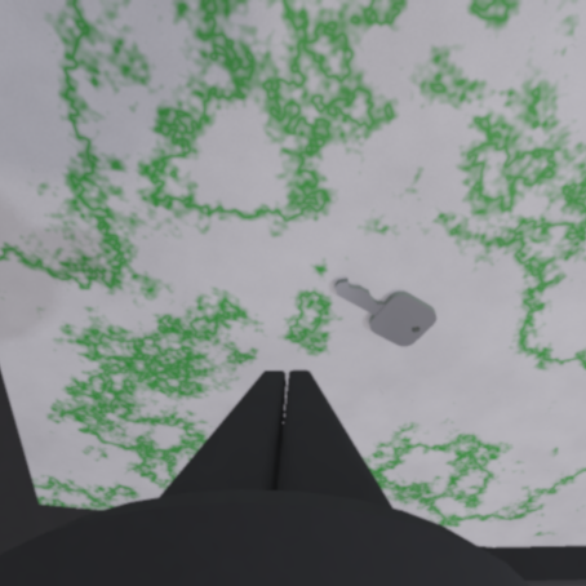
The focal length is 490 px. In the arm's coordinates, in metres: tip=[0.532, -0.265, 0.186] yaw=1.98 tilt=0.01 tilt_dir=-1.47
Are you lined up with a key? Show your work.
Key: pixel (391, 313)
Spot straight below the gripper: (303, 205)
Error right in the picture ≈ 0.039 m
Error up in the picture ≈ -0.052 m
Picture right, in the arm's axes = (cos(yaw), sin(yaw)) = (cos(1.98), sin(1.98)) = (-0.398, 0.917)
Picture up, in the arm's axes = (-sin(yaw), cos(yaw)) = (-0.917, -0.398)
Move = error right * picture right + error up * picture up = 0.039 * (-0.398, 0.917) + (-0.052) * (-0.917, -0.398) = (0.032, 0.056) m
Target = tip + move = (0.532, -0.265) + (0.032, 0.056) = (0.564, -0.209) m
Length of the move = sqrt(0.032^2 + 0.056^2) = 0.064 m
Lined up (within 0.02 m)? 0.064 >= 0.02, so no
